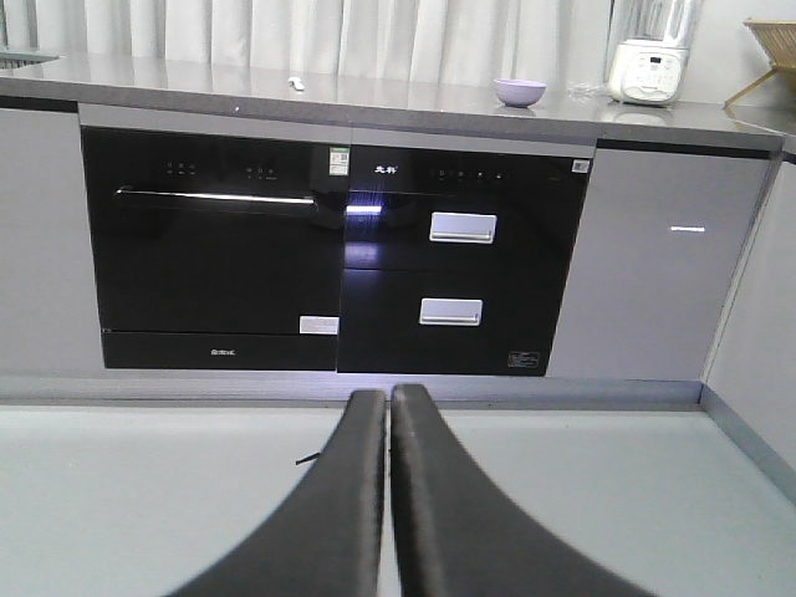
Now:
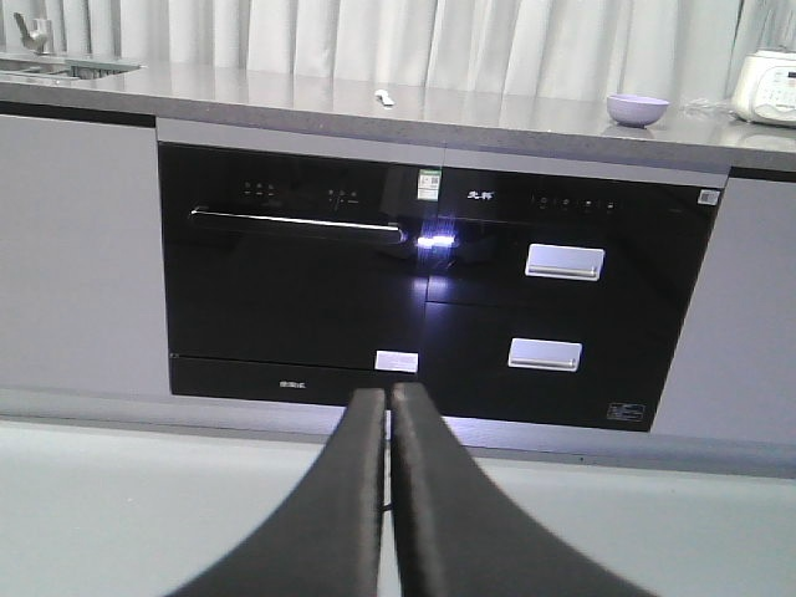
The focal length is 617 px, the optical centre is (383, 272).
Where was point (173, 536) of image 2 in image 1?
[114, 493]
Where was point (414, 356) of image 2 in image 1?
[336, 319]
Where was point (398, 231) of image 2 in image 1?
[314, 204]
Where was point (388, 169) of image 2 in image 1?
[302, 148]
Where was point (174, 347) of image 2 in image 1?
[106, 323]
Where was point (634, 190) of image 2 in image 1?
[518, 162]
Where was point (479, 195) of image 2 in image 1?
[385, 170]
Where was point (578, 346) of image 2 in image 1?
[480, 302]
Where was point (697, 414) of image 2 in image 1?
[584, 358]
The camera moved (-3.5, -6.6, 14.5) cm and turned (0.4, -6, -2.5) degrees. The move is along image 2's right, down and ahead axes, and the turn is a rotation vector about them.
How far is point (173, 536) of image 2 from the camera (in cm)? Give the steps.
Match in image 1: (114, 493)
Lens distortion: small
Without the rotation = (114, 493) rotated by (-0.4, 6, 2.5) degrees = (178, 479)
Shift in y = 479 - 536 = -57 px
Pixels from centre = 479 - 272 = 207 px
Depth = (focal length * move down - pixels from centre * move ahead) / shift = (617 * (-6.6) - 207 * 14.5) / (-57) = (-4072.2 - 3001.5) / (-57) = -7073.7 / (-57) = 124.1 cm
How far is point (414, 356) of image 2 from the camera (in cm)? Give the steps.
Match in image 1: (336, 319)
Lens distortion: small
Without the rotation = (336, 319) rotated by (-0.4, 6, 2.5) degrees = (399, 323)
Shift in y = 323 - 356 = -33 px
Pixels from centre = 323 - 272 = 51 px
Depth = (focal length * move down - pixels from centre * move ahead) / shift = (617 * (-6.6) - 51 * 14.5) / (-33) = (-4072.2 - 739.5) / (-33) = -4811.7 / (-33) = 145.8 cm
